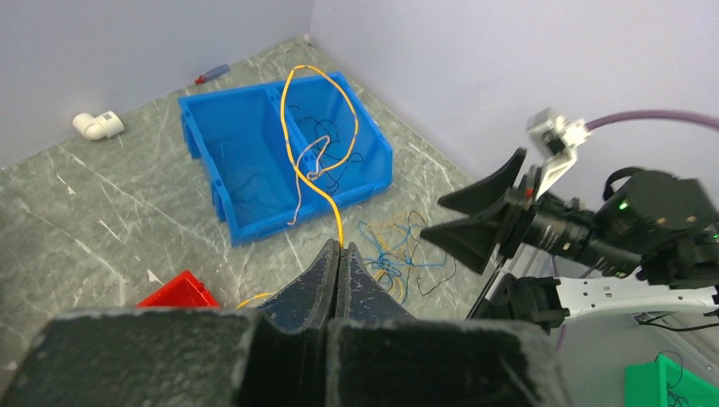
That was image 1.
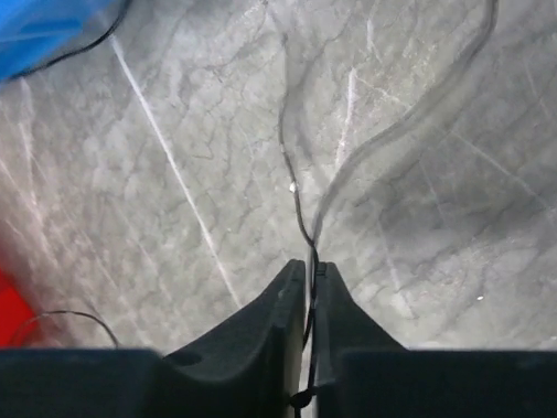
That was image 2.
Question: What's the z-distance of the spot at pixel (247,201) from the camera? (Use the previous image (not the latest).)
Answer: The spot at pixel (247,201) sits about 64.4 cm away.

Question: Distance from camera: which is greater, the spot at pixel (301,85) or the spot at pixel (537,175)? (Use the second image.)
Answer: It would be the spot at pixel (301,85).

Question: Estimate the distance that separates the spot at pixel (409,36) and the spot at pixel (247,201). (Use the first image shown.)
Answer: Around 47.9 cm, point to point.

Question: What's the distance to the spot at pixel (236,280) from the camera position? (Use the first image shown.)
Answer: About 57.3 cm.

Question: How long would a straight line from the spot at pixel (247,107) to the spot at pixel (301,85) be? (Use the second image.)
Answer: I get 2.2 cm.

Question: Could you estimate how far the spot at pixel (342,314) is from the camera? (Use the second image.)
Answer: The depth is 9.5 cm.

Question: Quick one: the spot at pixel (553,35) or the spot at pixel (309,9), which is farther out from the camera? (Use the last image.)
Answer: The spot at pixel (309,9) is deeper.

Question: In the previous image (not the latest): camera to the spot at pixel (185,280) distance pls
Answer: Depth: 48.1 cm.

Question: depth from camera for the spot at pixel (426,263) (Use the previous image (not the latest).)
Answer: The camera is 68.9 cm from the spot at pixel (426,263).

